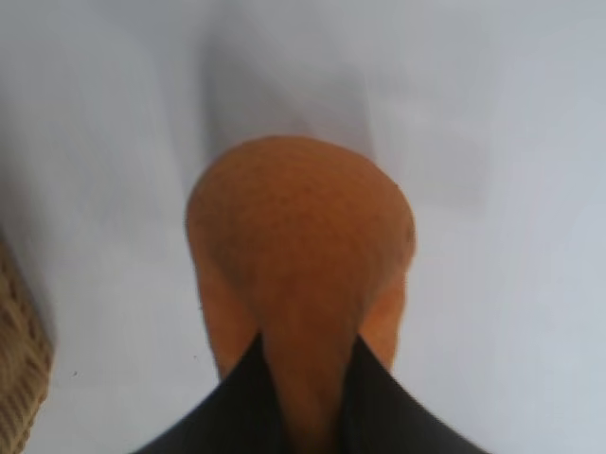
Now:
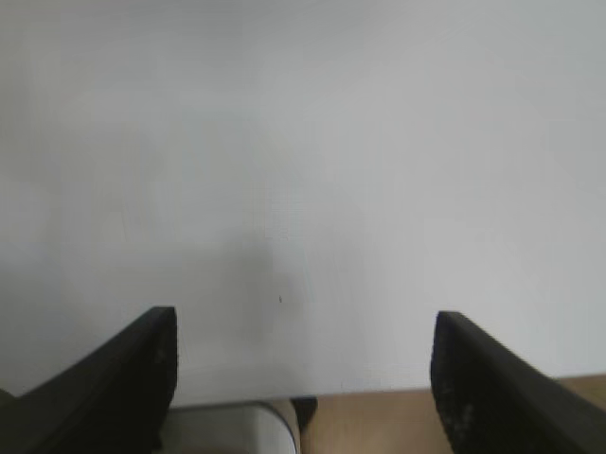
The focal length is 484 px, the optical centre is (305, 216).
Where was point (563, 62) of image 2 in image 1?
out of view
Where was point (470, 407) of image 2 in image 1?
on the gripper
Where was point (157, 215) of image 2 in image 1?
out of view
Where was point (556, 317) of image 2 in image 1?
out of view
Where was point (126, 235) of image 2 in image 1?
out of view
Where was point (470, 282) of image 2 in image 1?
out of view
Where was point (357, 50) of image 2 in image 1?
out of view
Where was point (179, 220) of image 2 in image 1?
out of view
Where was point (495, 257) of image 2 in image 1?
out of view
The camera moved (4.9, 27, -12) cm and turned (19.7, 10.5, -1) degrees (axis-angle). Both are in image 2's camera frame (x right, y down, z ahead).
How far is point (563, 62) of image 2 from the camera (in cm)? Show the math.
Match in image 1: out of view, so can't triangulate
Depth by eye ≈ 26.4 cm
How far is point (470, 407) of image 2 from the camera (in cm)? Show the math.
Match in image 1: it moves with the camera, so can't triangulate
Depth by eye ≈ 10.0 cm
